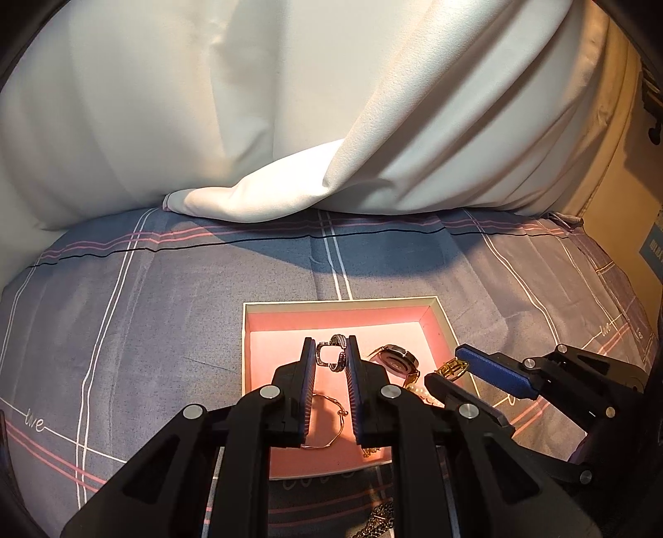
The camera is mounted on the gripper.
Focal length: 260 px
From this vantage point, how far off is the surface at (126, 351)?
206 mm.
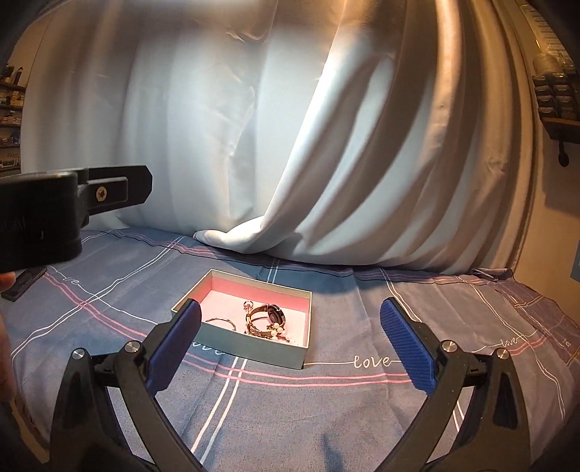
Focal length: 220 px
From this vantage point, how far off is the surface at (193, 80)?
394 mm.
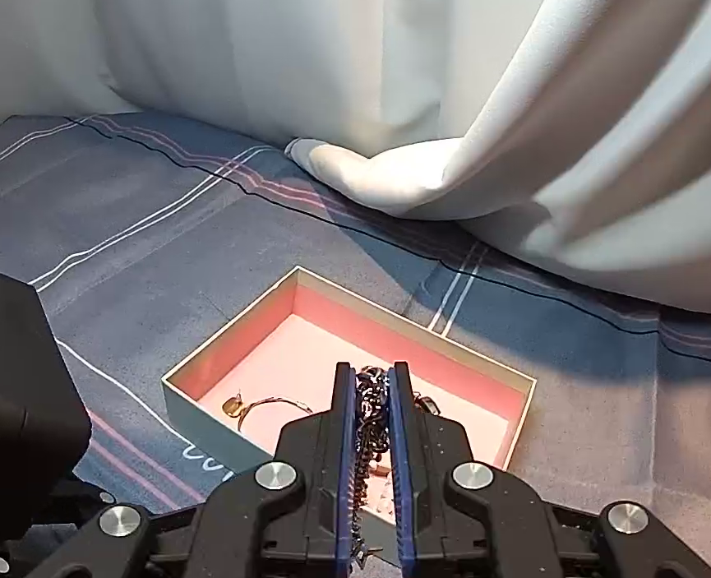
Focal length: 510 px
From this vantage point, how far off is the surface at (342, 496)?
78 mm.
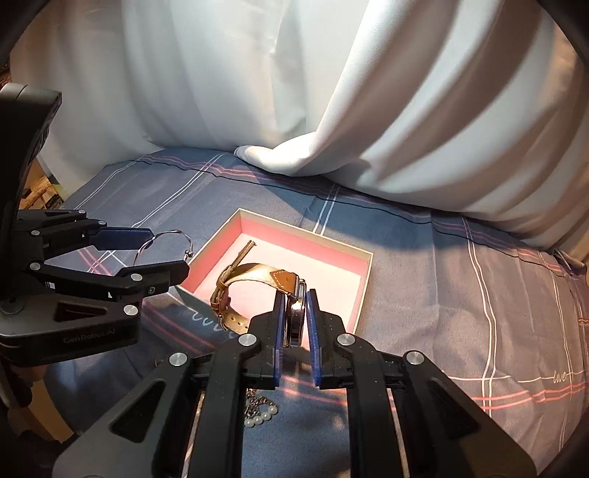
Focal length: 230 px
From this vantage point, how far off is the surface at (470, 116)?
215 mm.
